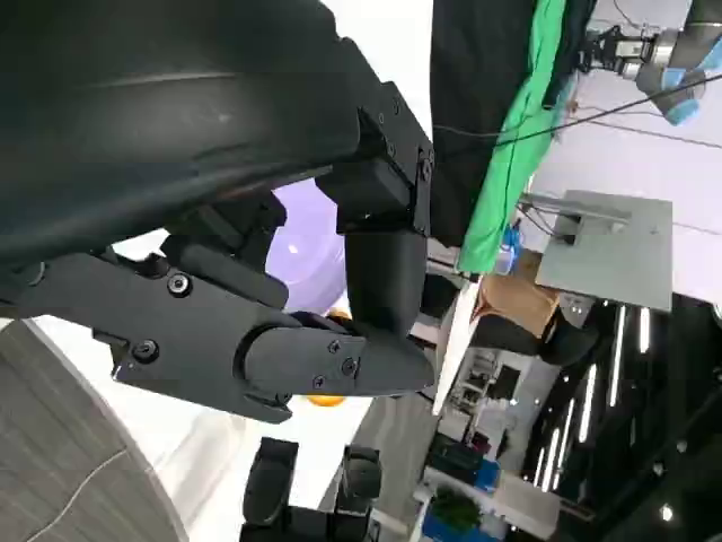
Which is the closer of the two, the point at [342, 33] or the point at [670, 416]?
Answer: the point at [342, 33]
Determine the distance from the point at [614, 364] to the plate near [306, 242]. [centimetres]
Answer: about 480.9 centimetres
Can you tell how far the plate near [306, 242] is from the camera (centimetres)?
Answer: about 40.4 centimetres
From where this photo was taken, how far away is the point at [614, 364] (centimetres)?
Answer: about 439.2 centimetres
